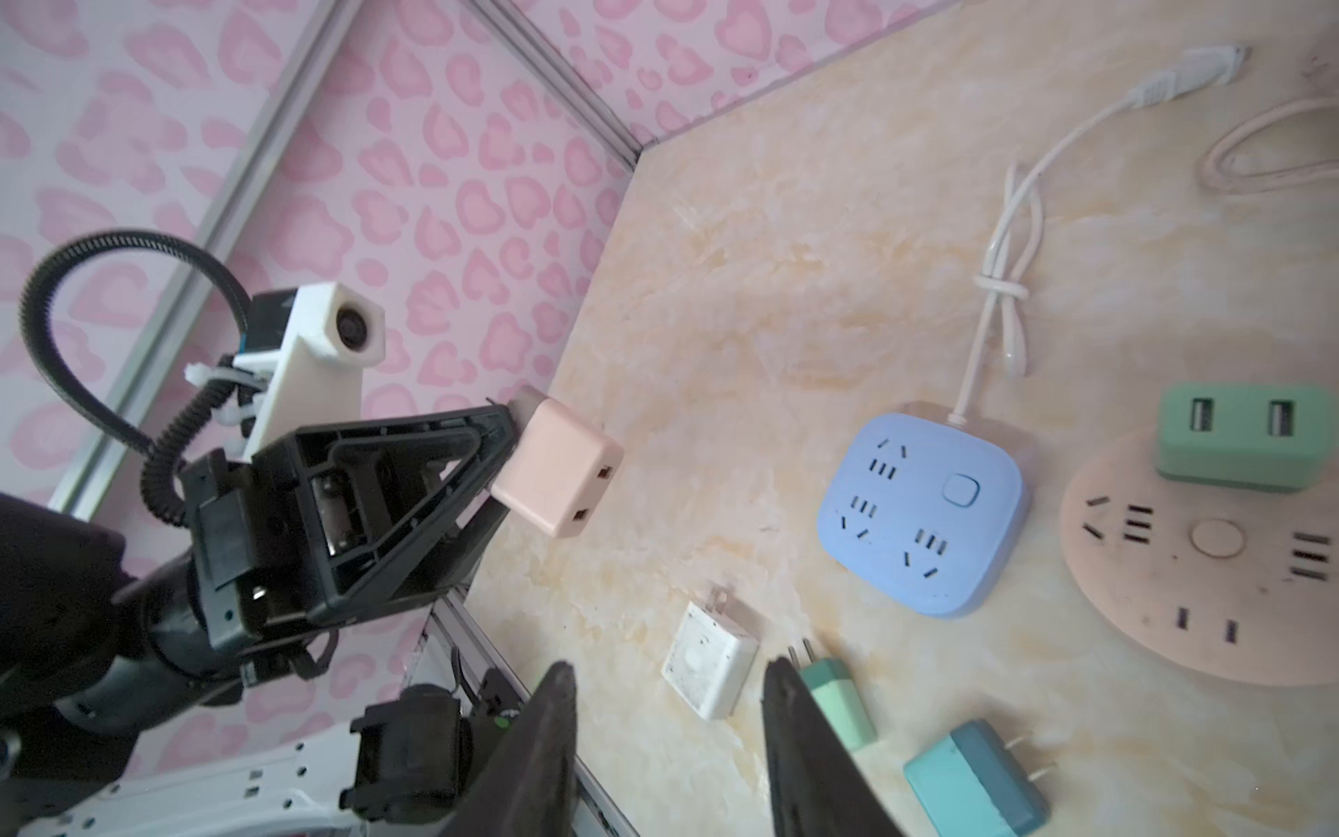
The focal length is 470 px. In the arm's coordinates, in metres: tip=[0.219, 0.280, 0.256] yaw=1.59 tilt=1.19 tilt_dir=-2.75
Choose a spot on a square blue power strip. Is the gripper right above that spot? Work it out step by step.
Square blue power strip: at (923, 510)
Where the gripper would land: (962, 719)
Gap right in the picture ≈ 0.014 m (measured in the arm's xy plane; from this camera angle, the point appears left of the landing spot)
Gap up in the picture ≈ 0.096 m
Picture right, in the arm's axes = (cos(yaw), sin(yaw)) = (cos(1.59), sin(1.59)) = (-0.019, 1.000)
Picture up, in the arm's axes = (-sin(yaw), cos(yaw)) = (-1.000, -0.019)
Move = gap right × picture right + gap up × picture up = 0.014 × (-0.019, 1.000) + 0.096 × (-1.000, -0.019) = (-0.096, 0.012) m
Goal = tip + move = (0.219, 0.280) + (-0.096, 0.012) = (0.123, 0.292) m
Length of the move = √((-0.096)² + 0.012²) = 0.097 m
Lined up (within 0.02 m)? 0.097 ≥ 0.02, so no
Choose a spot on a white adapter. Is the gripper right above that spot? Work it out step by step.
White adapter: at (713, 649)
Where the gripper would land: (962, 719)
Gap right in the picture ≈ -0.144 m
Gap up in the picture ≈ 0.045 m
Picture right, in the arm's axes = (cos(yaw), sin(yaw)) = (cos(1.59), sin(1.59)) = (-0.019, 1.000)
Picture up, in the arm's axes = (-sin(yaw), cos(yaw)) = (-1.000, -0.019)
Move = gap right × picture right + gap up × picture up = -0.144 × (-0.019, 1.000) + 0.045 × (-1.000, -0.019) = (-0.042, -0.145) m
Goal = tip + move = (0.219, 0.280) + (-0.042, -0.145) = (0.177, 0.135) m
Length of the move = √((-0.042)² + (-0.145)²) = 0.151 m
Lined up (within 0.02 m)? 0.151 ≥ 0.02, so no
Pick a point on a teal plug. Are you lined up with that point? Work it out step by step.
Teal plug: at (825, 675)
Where the gripper would land: (962, 719)
Gap right in the picture ≈ -0.067 m
Gap up in the picture ≈ 0.023 m
Picture right, in the arm's axes = (cos(yaw), sin(yaw)) = (cos(1.59), sin(1.59)) = (-0.019, 1.000)
Picture up, in the arm's axes = (-sin(yaw), cos(yaw)) = (-1.000, -0.019)
Move = gap right × picture right + gap up × picture up = -0.067 × (-0.019, 1.000) + 0.023 × (-1.000, -0.019) = (-0.022, -0.067) m
Goal = tip + move = (0.219, 0.280) + (-0.022, -0.067) = (0.197, 0.213) m
Length of the move = √((-0.022)² + (-0.067)²) = 0.071 m
Lined up (within 0.02 m)? 0.071 ≥ 0.02, so no
